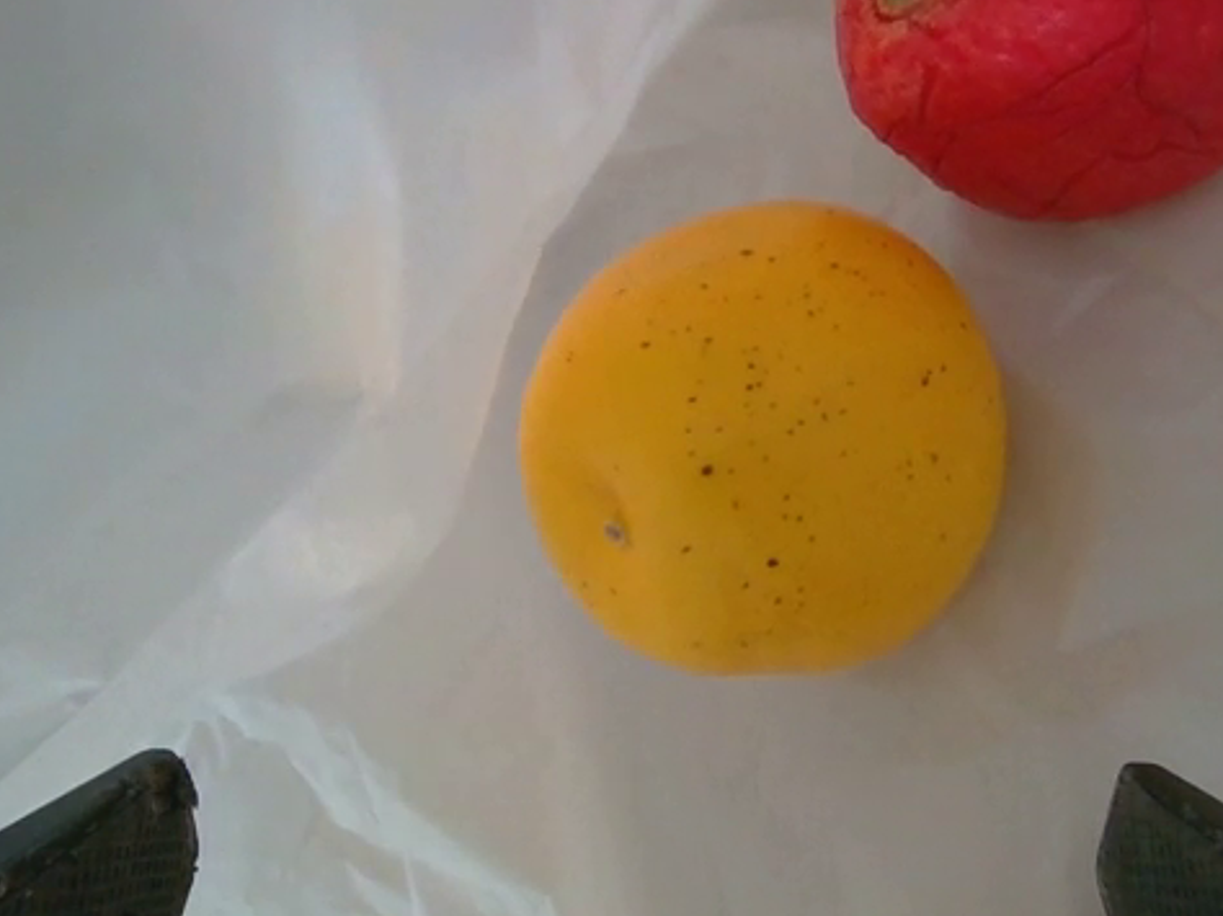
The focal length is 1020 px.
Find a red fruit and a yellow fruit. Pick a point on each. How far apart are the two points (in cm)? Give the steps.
Red fruit: pixel (1056, 24), depth ≈ 13.5 cm
Yellow fruit: pixel (767, 437), depth ≈ 14.4 cm
Offset in the image plane ≈ 6.7 cm
Depth offset = 14.4 − 13.5 = 0.9 cm
Total distance = √(offset in the image plane² + depth offset²) = √(6.7² + 0.9²) = 6.8 cm
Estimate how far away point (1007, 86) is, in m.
0.14
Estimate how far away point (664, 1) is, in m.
0.29
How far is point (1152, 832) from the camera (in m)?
0.09
